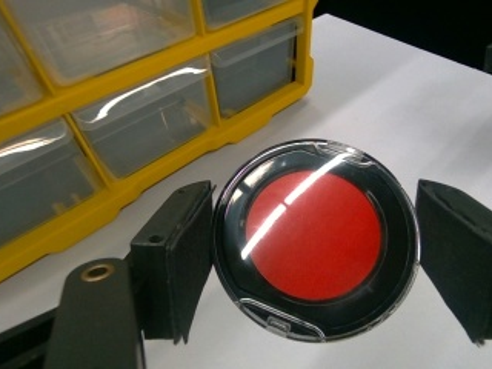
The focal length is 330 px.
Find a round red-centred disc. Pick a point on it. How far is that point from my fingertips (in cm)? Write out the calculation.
Where the fingertips would meet: at (307, 206), depth ~ 11.4 cm
Round red-centred disc: at (312, 222), depth ~ 8.5 cm
Forward = object depth - fingertip depth = 8.5 - 11.4 = -2.9 cm
Right of the fingertips ~ -0.1 cm
Down from the fingertips ~ 0.2 cm
Total distance = sqrt(forward**2 + right**2 + down**2) = sqrt((-2.9)**2 + (-0.1)**2 + 0.2**2) = 2.9 cm
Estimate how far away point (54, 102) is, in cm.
21.8
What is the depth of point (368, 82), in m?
0.448
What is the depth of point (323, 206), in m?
0.086
